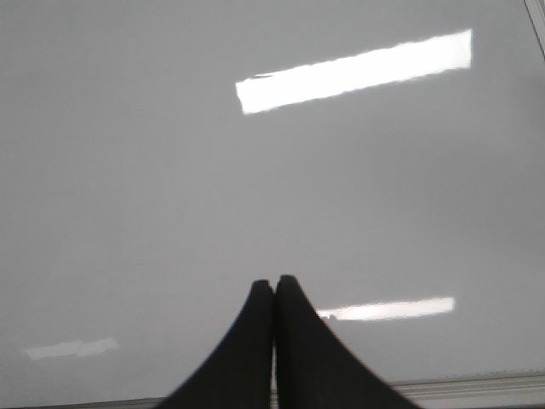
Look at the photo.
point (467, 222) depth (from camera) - 278 mm
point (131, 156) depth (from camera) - 334 mm
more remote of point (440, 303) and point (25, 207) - Point (25, 207)
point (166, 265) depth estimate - 305 mm
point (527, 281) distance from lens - 262 mm
